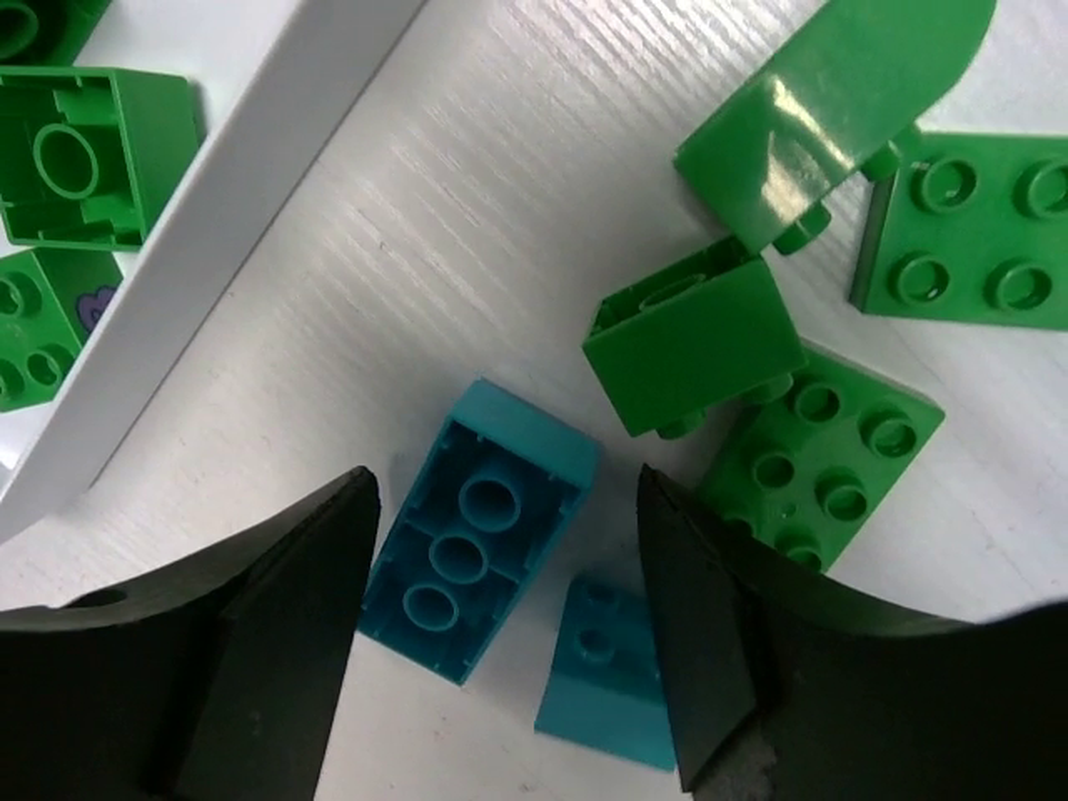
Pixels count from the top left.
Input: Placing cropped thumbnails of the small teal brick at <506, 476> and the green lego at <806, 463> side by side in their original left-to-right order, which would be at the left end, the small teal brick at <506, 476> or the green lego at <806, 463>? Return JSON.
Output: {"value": "the small teal brick"}
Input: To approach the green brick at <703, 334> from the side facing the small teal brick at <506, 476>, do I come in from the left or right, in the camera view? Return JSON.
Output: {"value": "left"}
